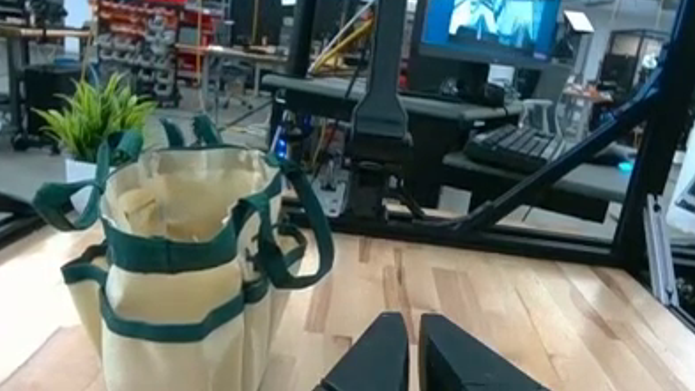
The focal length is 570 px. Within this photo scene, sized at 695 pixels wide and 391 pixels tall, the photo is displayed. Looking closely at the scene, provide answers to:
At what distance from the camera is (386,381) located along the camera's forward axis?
2.91 inches

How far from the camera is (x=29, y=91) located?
3.186 m

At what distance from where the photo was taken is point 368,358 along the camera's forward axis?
82mm

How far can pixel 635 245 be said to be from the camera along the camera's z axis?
647mm

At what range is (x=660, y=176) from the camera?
0.675m

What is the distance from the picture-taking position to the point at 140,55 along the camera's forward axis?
3435mm

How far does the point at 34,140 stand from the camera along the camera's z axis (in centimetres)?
307.0

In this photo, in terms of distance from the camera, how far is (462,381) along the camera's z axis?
0.075 meters
